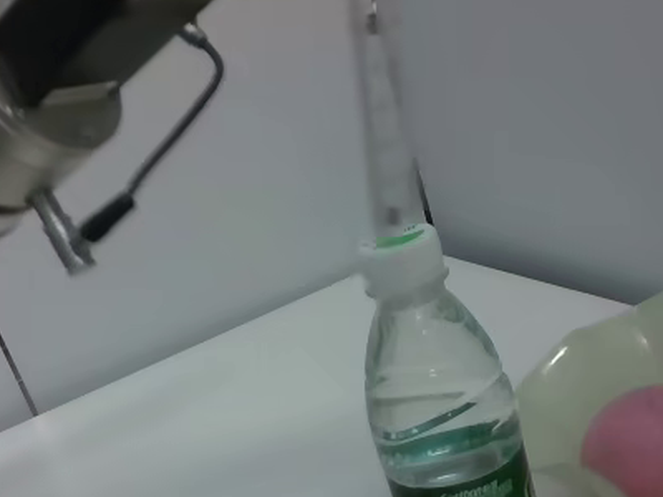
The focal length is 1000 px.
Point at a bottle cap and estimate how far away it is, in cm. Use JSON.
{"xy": [401, 262], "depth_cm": 37.4}
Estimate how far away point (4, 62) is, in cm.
34.0
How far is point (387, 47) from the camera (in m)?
0.87
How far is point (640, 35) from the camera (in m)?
0.60
